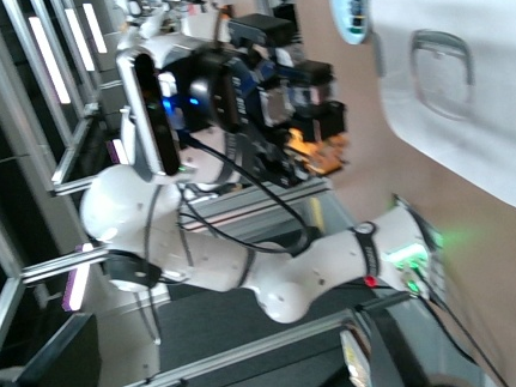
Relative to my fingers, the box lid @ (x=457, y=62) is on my right.
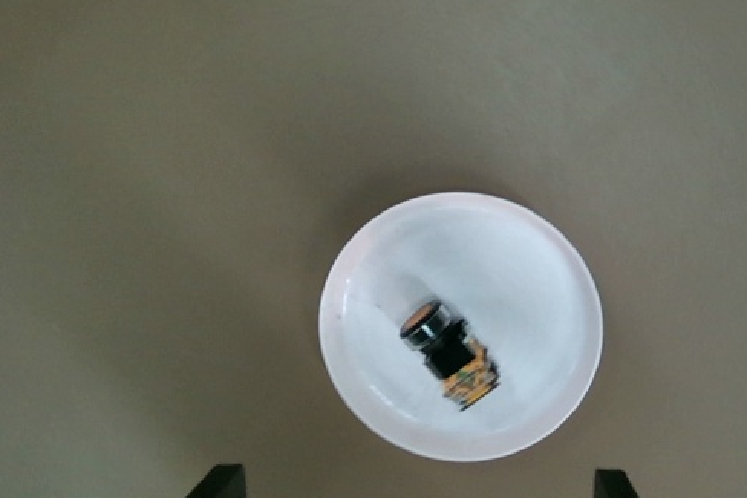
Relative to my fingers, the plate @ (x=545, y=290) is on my right.
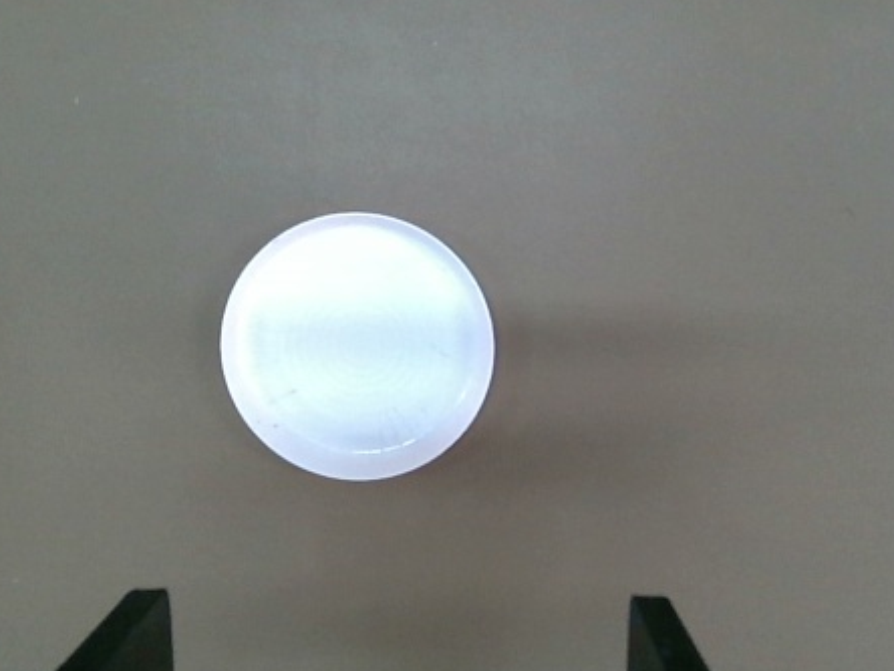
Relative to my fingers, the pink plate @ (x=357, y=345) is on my left.
